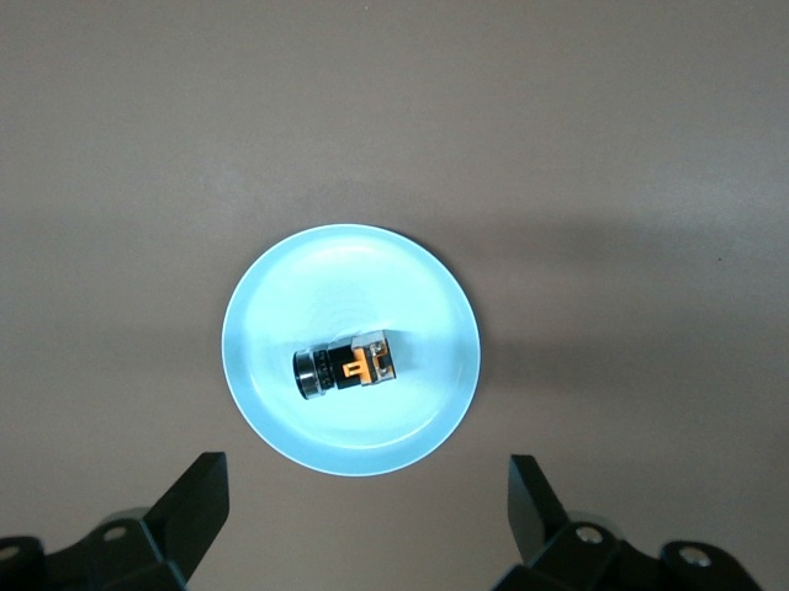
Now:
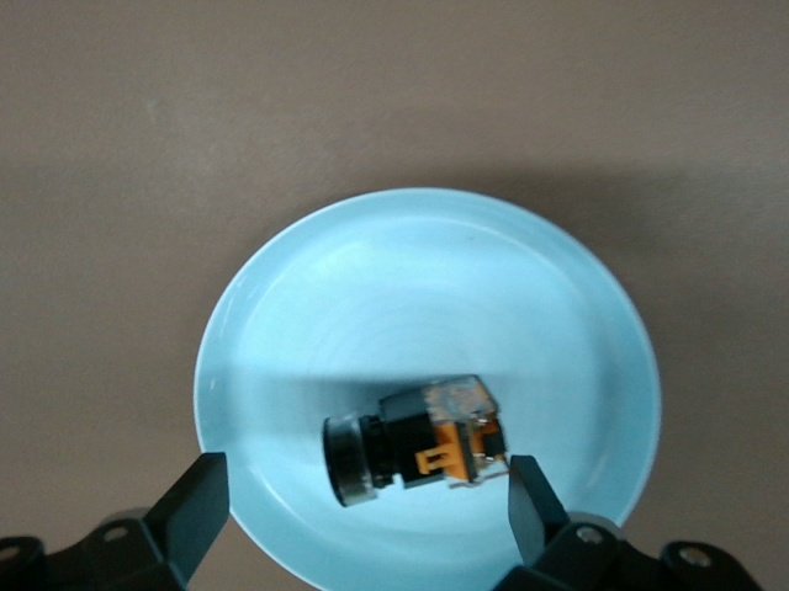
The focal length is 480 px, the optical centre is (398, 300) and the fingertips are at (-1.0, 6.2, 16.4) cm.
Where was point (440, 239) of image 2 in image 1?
[362, 252]
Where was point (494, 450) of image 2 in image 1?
[386, 364]
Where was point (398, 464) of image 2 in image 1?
[333, 372]
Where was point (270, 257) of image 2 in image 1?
[265, 262]
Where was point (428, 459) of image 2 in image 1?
[349, 369]
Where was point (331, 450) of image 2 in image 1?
[297, 367]
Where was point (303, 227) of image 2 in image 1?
[284, 245]
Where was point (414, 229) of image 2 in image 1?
[347, 246]
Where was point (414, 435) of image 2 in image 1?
[342, 356]
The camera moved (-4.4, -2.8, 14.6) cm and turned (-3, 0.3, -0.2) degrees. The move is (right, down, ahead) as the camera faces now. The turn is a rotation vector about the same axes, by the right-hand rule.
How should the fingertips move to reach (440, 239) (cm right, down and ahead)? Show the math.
Match in image 1: (362, 252)
Lens distortion: small
Without the rotation = (362, 252) rotated by (3, -0.3, 0.2) degrees = (359, 226)
Parallax in x = 359 - 440 = -81 px
Pixels from centre = 359 - 398 = -39 px
Depth = (focal length × move right - pixels from centre × move ahead) / parallax = (480 × (-4.4) - (-39) × 14.6) / (-81) = (-2112 - (-569.4)) / (-81) = -1542.6 / (-81) = 19.0 cm
Right of the camera = (x - centre x) × depth / focal length = (440 - 398) × 19.0 / 480 = 1.7 cm
Down from the camera = (y - centre y) × depth / focal length = (239 - 300) × 19.0 / 480 = -2.4 cm
Offset = (right, down, depth) - fingertips = (1.7, -2.4, 19.0) - (-1.0, 6.2, 16.4) = (2.7, -8.6, 2.6) cm
Is that point where the fingertips would close? no
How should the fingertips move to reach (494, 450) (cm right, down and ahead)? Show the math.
Match in image 1: (386, 364)
Lens distortion: small
Without the rotation = (386, 364) rotated by (3, -0.3, 0.2) degrees = (383, 339)
Parallax in x = 383 - 494 = -111 px
Pixels from centre = 383 - 398 = -15 px
Depth = (focal length × move right - pixels from centre × move ahead) / parallax = (480 × (-4.4) - (-15) × 14.6) / (-111) = (-2112 - (-219)) / (-111) = -1893 / (-111) = 17.1 cm
Right of the camera = (x - centre x) × depth / focal length = (494 - 398) × 17.1 / 480 = 3.4 cm
Down from the camera = (y - centre y) × depth / focal length = (450 - 300) × 17.1 / 480 = 5.3 cm
Offset = (right, down, depth) - fingertips = (3.4, 5.3, 17.1) - (-1.0, 6.2, 16.4) = (4.4, -0.9, 0.7) cm
Is that point where the fingertips would close? maybe
